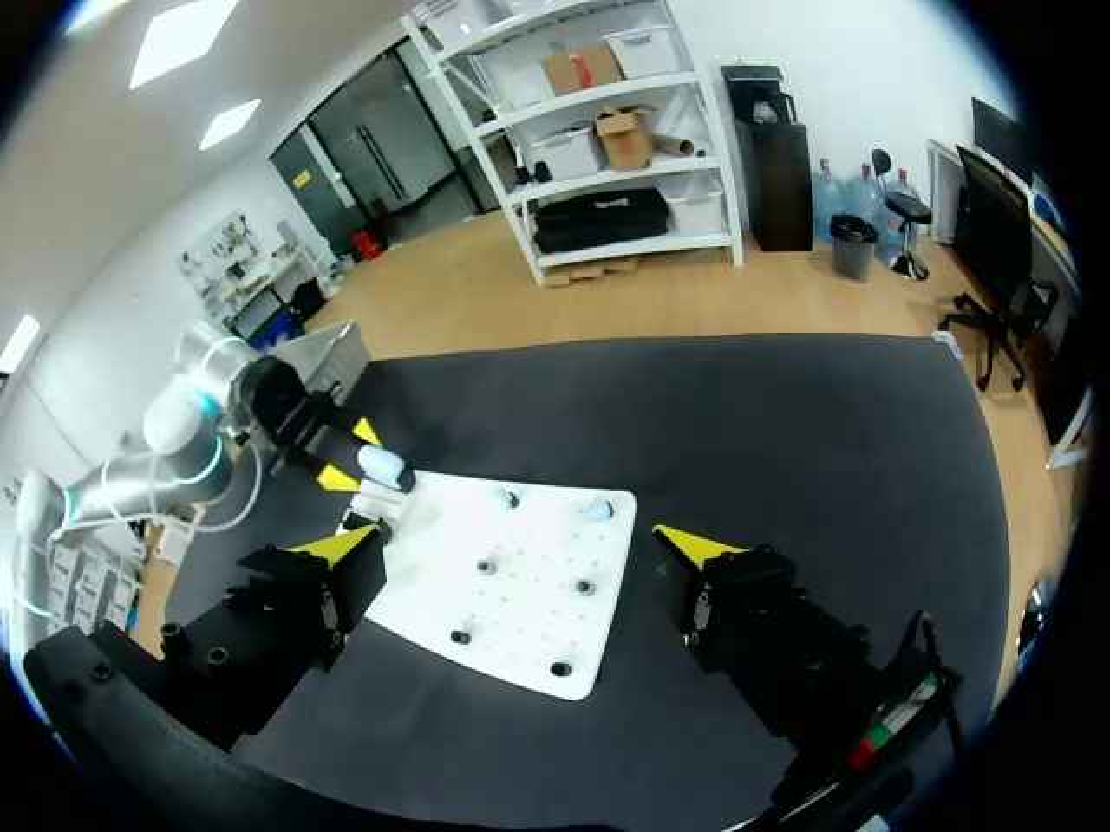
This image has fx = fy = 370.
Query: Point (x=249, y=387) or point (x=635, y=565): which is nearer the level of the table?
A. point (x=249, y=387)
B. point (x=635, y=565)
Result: B. point (x=635, y=565)
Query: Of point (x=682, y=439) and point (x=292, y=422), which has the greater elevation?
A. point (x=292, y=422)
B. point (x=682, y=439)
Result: A. point (x=292, y=422)
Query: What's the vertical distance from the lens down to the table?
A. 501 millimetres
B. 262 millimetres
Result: B. 262 millimetres
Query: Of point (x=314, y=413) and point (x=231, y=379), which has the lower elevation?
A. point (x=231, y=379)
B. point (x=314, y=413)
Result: B. point (x=314, y=413)
